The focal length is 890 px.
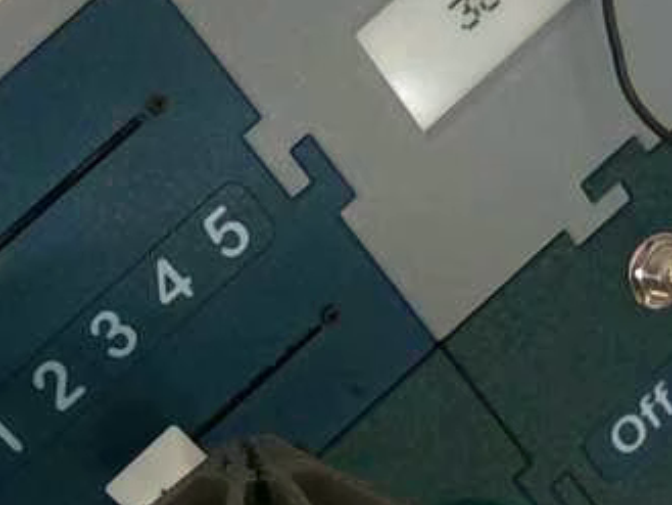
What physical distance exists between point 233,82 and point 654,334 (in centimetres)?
11.3

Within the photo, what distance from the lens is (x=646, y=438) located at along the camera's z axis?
0.218 m

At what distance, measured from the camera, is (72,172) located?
0.163 metres

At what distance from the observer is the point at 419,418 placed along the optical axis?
19.6 centimetres

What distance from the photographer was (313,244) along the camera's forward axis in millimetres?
183

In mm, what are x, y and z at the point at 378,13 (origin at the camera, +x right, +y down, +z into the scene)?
(7, -47, 182)

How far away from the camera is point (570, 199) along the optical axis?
0.203 m

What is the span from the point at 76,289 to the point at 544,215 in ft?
0.332

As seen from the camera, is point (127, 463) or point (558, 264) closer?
point (127, 463)

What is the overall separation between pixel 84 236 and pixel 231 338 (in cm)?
3.6

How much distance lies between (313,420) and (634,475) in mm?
82

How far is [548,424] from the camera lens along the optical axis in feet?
0.682

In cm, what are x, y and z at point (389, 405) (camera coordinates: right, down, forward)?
(1.1, 3.3, 19.3)

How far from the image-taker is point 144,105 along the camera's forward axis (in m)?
0.167

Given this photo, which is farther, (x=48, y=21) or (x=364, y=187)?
(x=364, y=187)

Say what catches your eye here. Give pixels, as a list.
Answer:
- bottom slider (156, 469)

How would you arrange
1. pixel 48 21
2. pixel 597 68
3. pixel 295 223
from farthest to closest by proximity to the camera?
pixel 597 68
pixel 295 223
pixel 48 21

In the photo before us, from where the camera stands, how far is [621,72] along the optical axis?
7.52 inches
